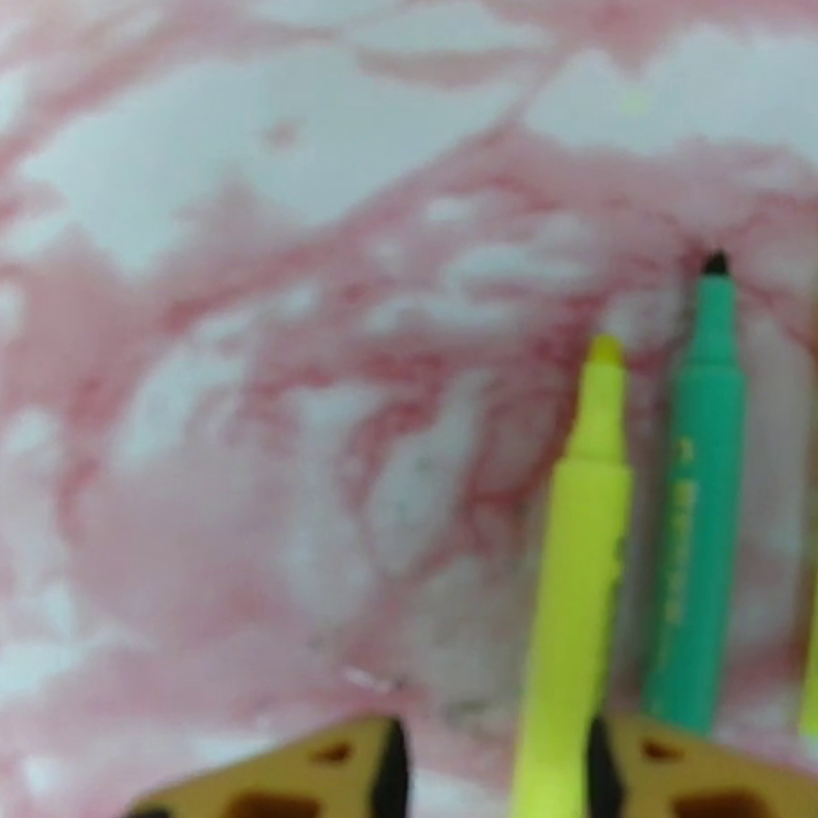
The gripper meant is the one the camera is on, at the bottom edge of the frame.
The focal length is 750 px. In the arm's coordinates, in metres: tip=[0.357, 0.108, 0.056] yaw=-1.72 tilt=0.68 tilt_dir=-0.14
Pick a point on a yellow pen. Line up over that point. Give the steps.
Yellow pen: at (586, 553)
Where the gripper would land: (518, 698)
Offset right in the image: about 0.013 m
Offset up in the image: about 0.027 m
Image right, in the arm's axes = (cos(yaw), sin(yaw)) = (cos(-1.72), sin(-1.72)) = (-0.149, -0.989)
Image up, in the arm's axes = (-sin(yaw), cos(yaw)) = (0.989, -0.149)
Move = offset right * image right + offset up * image up = 0.013 * (-0.149, -0.989) + 0.027 * (0.989, -0.149) = (0.025, -0.017) m
New position = tip + move = (0.357, 0.108) + (0.025, -0.017) = (0.382, 0.091) m
Distance to move = sqrt(0.025^2 + (-0.017)^2) = 0.030 m
Already lined up (within 0.02 m)? 0.030 >= 0.02, so no
